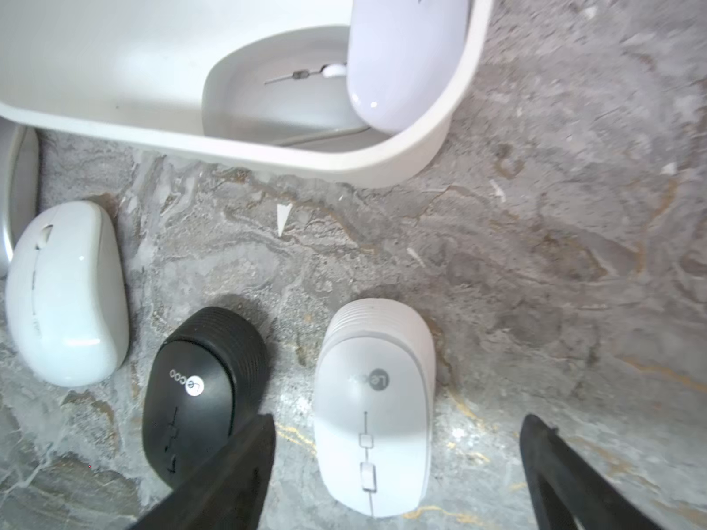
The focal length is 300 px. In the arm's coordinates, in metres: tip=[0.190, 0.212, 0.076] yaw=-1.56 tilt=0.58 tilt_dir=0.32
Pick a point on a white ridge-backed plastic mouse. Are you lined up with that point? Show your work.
White ridge-backed plastic mouse: pixel (375, 367)
Where the gripper would land: (416, 388)
Offset right in the image ≈ -0.018 m
Offset up in the image ≈ 0.008 m
Image right, in the arm's axes = (cos(yaw), sin(yaw)) = (cos(-1.56), sin(-1.56)) = (0.011, -1.000)
Image up, in the arm's axes = (-sin(yaw), cos(yaw)) = (1.000, 0.011)
Move = offset right · image right + offset up · image up = -0.018 · (0.011, -1.000) + 0.008 · (1.000, 0.011) = (0.008, 0.018) m
Target = tip + move = (0.190, 0.212) + (0.008, 0.018) = (0.198, 0.230) m
Distance to move = √(0.008² + 0.018²) = 0.01970 m
Lined up (within 0.02 m)? 0.01970 < 0.02, so yes
